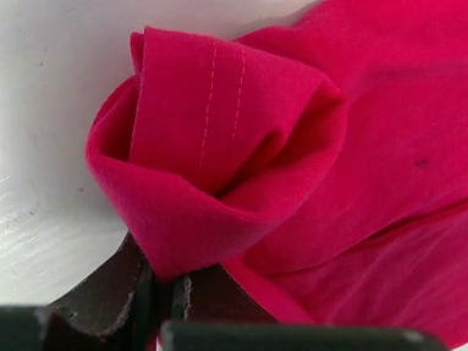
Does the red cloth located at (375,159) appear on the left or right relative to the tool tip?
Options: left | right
right
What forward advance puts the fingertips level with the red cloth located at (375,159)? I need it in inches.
1.0 inches
